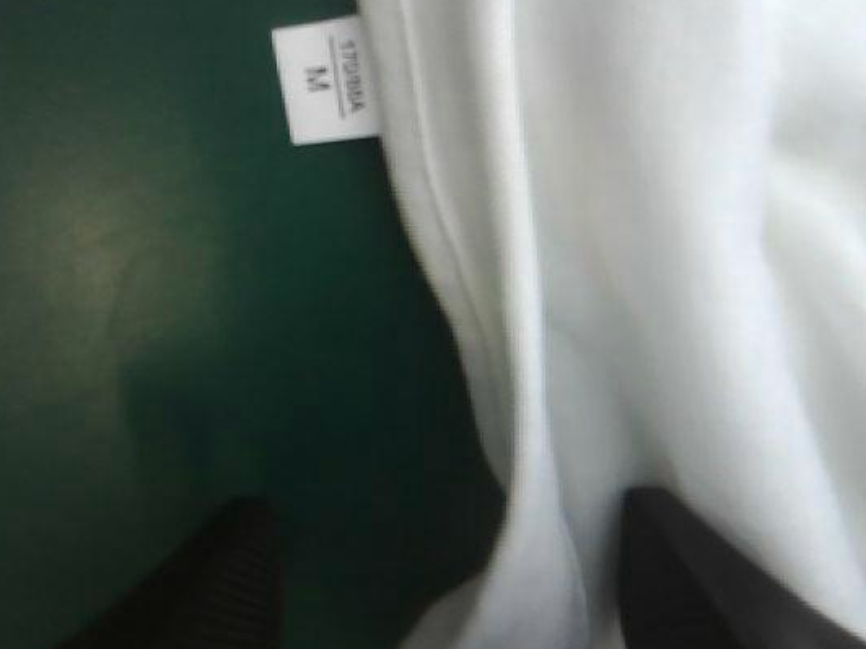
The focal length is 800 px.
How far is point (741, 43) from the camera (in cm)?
10.5
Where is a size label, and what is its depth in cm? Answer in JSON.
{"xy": [323, 85], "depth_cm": 10.7}
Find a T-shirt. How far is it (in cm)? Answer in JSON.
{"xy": [710, 282], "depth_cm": 10.6}
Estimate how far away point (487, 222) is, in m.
0.106
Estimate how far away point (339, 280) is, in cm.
11.4
